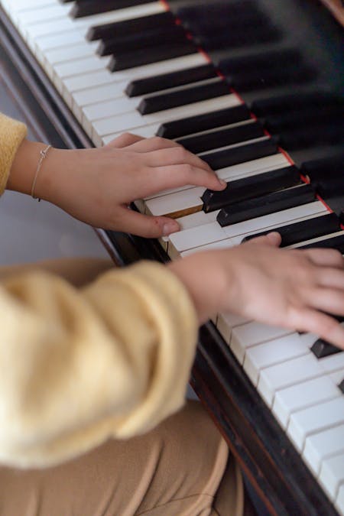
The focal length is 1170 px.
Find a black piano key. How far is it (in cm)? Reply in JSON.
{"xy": [266, 205], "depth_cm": 97.6}
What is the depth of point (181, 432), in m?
0.974
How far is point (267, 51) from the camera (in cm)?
99.2
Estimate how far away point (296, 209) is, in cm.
97.8
